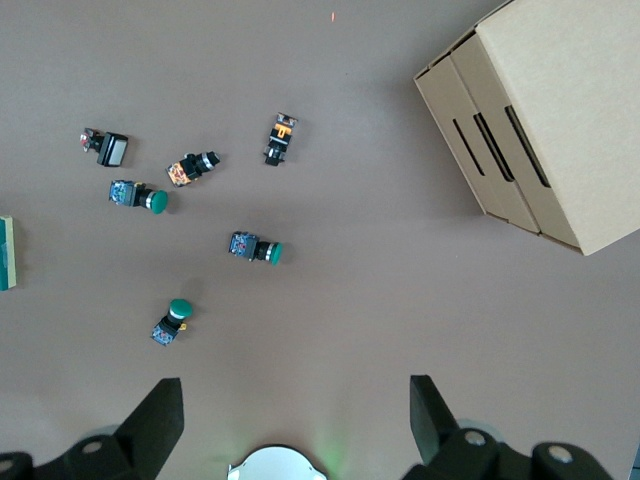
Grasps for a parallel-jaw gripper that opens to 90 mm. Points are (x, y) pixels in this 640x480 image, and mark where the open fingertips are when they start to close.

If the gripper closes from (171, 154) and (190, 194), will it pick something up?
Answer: Yes

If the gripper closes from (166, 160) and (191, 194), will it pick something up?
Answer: Yes

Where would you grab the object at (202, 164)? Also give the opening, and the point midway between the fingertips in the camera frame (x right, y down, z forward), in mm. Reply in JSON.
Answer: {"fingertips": [[186, 149], [206, 181]], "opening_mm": 55, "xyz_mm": [-196, -118, 601]}

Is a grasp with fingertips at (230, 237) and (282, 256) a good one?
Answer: Yes

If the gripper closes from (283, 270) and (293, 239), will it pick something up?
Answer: No

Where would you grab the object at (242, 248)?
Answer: [[252, 262], [261, 229]]

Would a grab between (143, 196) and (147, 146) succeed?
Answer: No

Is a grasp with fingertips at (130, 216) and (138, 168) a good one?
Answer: Yes

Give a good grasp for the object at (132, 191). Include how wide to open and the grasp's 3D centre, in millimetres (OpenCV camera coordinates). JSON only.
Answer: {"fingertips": [[139, 211], [145, 178]], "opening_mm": 55, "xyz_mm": [-285, -74, 611]}

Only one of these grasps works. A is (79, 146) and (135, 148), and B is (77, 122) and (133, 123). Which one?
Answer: A

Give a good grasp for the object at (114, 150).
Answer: [[106, 170], [107, 127]]

